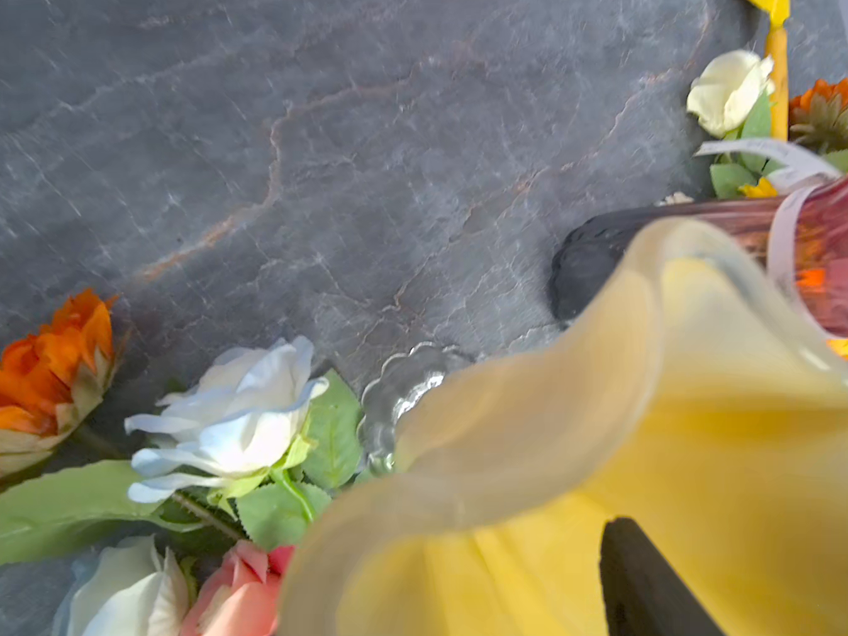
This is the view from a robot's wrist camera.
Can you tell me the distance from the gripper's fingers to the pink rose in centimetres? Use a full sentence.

The gap from the gripper tips to the pink rose is around 16.5 cm.

